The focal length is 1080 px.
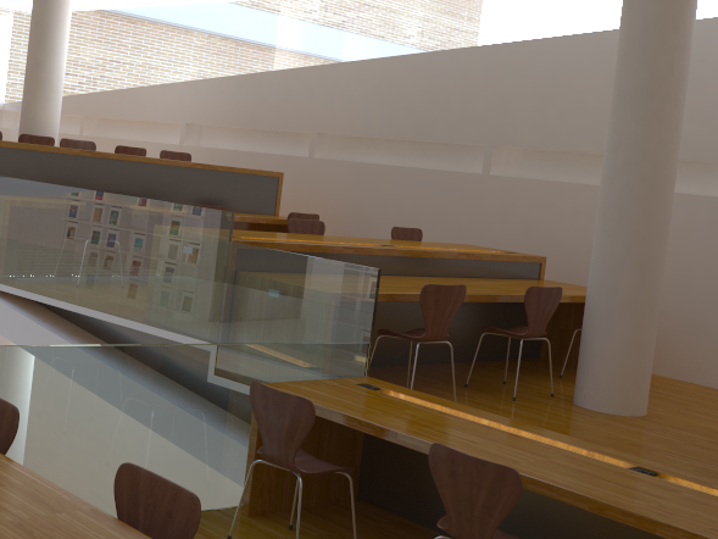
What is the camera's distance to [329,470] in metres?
4.43

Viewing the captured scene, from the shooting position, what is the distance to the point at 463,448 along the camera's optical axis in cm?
425

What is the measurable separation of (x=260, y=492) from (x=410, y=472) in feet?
2.44

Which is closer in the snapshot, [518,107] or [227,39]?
[518,107]

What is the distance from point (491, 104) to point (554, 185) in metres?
0.98

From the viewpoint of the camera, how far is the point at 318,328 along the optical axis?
18.8 ft

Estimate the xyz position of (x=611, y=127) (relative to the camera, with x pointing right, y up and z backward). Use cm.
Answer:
(151, 86, -665)

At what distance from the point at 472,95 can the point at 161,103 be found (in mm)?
4633

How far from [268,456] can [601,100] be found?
5.33 metres

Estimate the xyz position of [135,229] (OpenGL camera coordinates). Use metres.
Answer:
(-1.39, 0.25, -6.66)

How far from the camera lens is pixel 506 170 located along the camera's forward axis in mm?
9694

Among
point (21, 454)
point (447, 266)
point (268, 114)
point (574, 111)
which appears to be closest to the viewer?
point (21, 454)

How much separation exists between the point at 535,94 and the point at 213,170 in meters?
2.87

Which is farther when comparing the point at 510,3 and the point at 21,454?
the point at 510,3

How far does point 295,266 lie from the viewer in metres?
5.83

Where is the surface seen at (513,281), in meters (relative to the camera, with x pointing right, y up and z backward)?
(1.12, -0.08, -8.04)

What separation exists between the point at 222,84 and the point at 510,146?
3936 millimetres

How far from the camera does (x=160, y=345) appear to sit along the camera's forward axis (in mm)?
4660

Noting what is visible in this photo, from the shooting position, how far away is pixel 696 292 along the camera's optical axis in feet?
27.2

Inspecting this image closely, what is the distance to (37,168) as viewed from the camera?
831 cm

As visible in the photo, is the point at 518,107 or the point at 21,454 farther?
the point at 518,107

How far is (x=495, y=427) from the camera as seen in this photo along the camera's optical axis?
4.81m

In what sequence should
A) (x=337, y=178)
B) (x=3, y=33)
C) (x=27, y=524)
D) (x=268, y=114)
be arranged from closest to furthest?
(x=27, y=524) → (x=337, y=178) → (x=268, y=114) → (x=3, y=33)
